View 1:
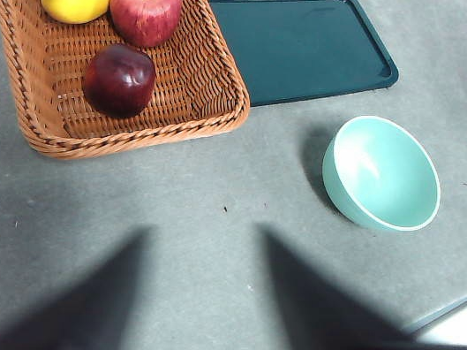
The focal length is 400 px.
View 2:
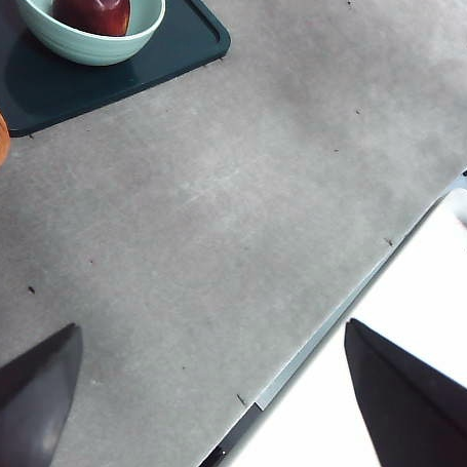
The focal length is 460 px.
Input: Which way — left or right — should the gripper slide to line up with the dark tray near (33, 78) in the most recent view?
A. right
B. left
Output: B
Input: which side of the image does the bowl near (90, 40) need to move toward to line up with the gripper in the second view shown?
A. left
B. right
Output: B
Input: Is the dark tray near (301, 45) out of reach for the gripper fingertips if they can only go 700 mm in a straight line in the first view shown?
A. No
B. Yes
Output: A
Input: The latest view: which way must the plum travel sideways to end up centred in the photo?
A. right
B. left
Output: A
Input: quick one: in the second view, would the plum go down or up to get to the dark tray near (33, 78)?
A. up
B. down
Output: B
